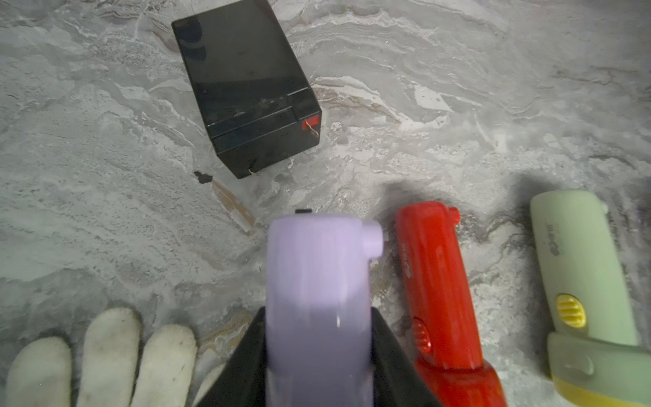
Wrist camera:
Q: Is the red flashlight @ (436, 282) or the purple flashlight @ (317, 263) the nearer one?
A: the purple flashlight
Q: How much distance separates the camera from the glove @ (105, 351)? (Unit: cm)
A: 14.3 cm
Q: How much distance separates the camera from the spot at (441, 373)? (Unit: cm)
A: 13.1 cm
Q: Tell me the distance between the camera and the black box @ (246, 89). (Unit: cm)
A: 15.0 cm
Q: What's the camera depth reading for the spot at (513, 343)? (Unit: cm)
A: 15.9 cm
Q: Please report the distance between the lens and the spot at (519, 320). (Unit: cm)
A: 16.3 cm
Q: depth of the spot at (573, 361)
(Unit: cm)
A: 13.8 cm
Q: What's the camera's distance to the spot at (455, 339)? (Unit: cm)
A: 13.3 cm
